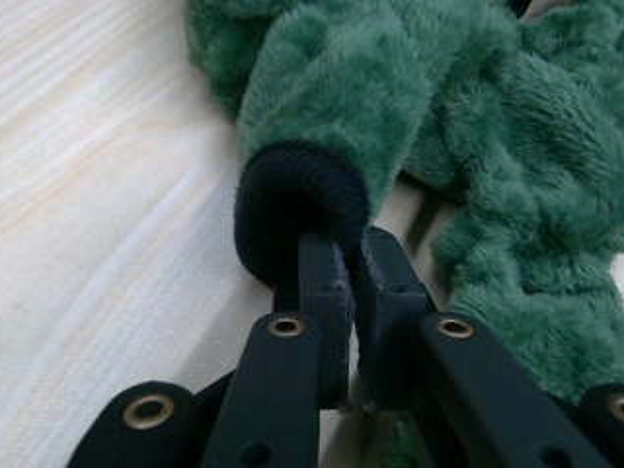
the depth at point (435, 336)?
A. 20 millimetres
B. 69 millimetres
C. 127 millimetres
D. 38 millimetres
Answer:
B
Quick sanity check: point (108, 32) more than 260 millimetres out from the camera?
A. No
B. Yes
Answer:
A
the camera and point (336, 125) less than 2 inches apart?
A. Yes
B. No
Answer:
B
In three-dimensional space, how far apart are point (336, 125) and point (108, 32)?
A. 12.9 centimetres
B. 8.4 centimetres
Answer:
A
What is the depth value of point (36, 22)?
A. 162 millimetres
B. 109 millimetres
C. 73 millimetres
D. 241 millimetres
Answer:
A
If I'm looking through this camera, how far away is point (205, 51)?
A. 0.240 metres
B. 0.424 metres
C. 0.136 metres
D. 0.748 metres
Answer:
C
